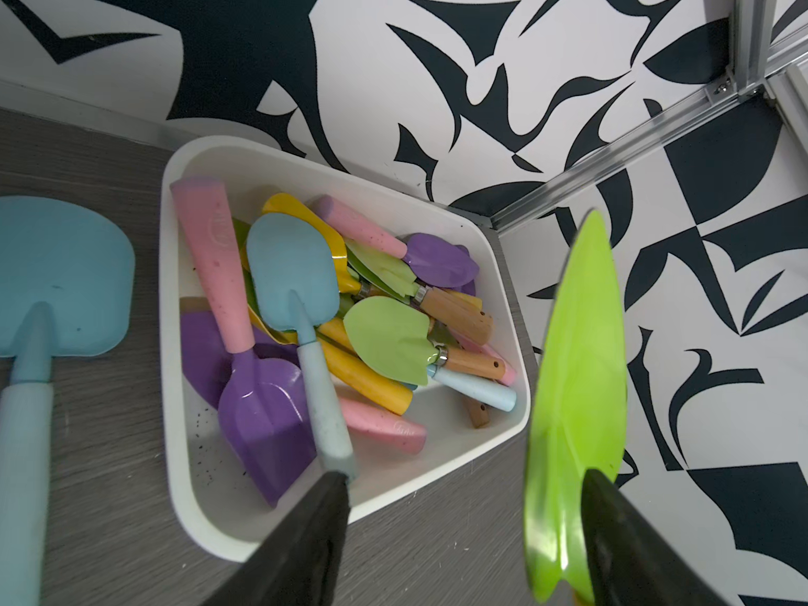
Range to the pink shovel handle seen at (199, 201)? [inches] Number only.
7.7

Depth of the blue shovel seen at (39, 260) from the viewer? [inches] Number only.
7.7

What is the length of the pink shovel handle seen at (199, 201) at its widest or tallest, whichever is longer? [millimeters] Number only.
103

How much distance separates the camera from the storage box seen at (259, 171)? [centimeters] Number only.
26.5

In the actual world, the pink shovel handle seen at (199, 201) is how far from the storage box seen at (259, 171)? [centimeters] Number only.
7.9

